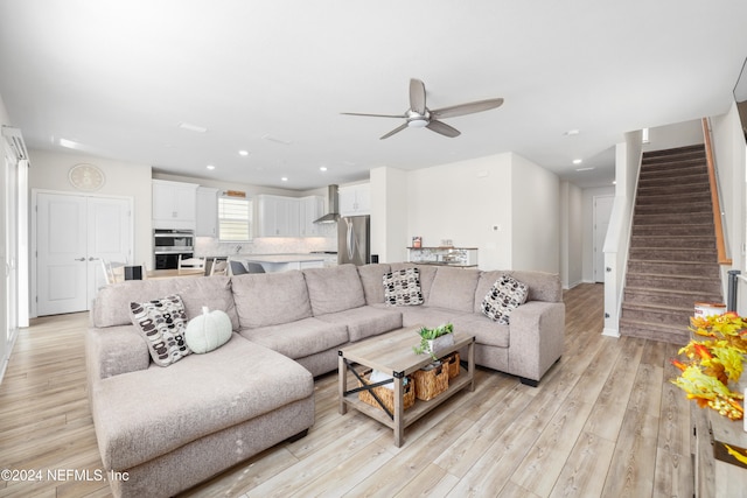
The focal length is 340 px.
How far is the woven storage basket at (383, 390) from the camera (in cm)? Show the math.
Edges: (359, 393), (415, 393)
True span ≈ 37.6 cm
Span in pixels = 415 − 359 = 56 px
Depth = focal length × true span ÷ span in pixels = 340 × 37.6 ÷ 56 = 228.3 cm
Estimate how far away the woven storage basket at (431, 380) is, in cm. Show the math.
Edges: (430, 364), (430, 400)
True span ≈ 24.6 cm
Span in pixels = 400 − 364 = 36 px
Depth = focal length × true span ÷ span in pixels = 340 × 24.6 ÷ 36 = 232.3 cm
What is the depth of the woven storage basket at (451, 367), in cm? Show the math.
Edges: (451, 353), (451, 379)
True span ≈ 20.8 cm
Span in pixels = 379 − 353 = 26 px
Depth = focal length × true span ÷ span in pixels = 340 × 20.8 ÷ 26 = 272.0 cm
